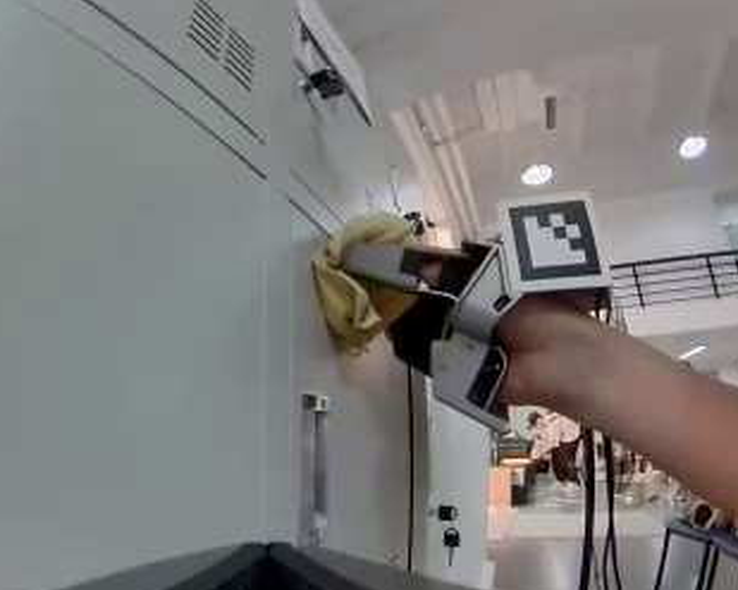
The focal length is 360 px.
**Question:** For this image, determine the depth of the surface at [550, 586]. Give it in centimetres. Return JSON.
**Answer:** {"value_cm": 199.8}

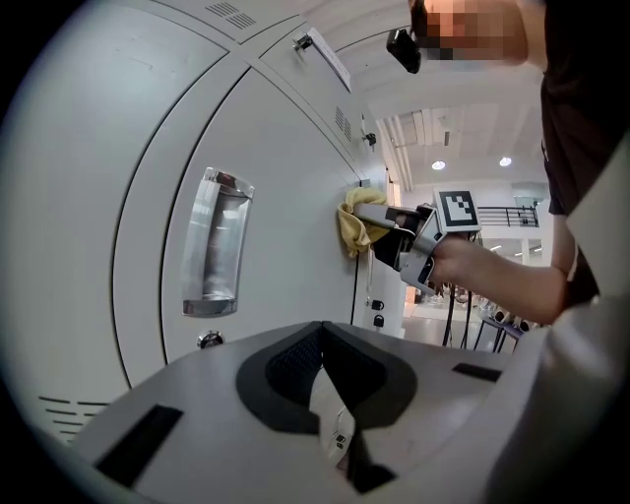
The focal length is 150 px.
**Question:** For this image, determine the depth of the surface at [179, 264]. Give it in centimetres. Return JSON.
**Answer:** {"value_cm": 7.6}

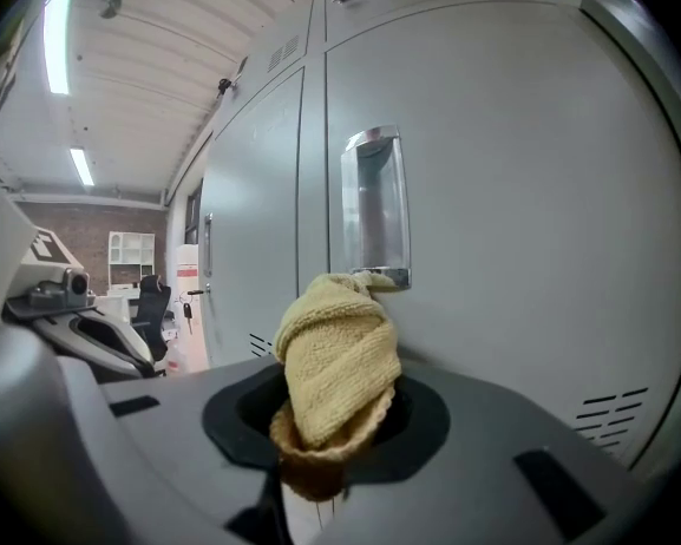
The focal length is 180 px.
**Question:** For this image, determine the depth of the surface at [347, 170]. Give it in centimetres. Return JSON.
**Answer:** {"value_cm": 11.5}

